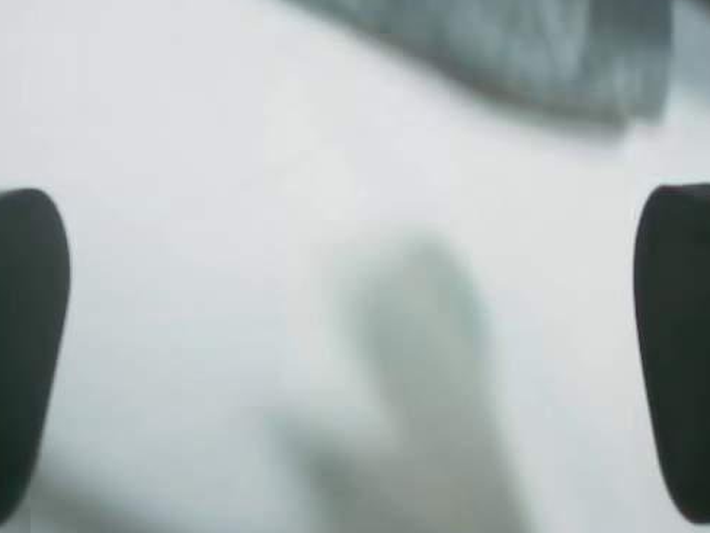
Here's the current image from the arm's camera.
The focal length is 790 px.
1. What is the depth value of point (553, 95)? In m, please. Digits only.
0.179
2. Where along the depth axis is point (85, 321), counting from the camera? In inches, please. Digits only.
6.6
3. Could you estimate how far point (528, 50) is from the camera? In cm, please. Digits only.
18.3
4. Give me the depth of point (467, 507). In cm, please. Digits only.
15.4
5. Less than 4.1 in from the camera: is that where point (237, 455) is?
nope
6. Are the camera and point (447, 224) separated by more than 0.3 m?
nope
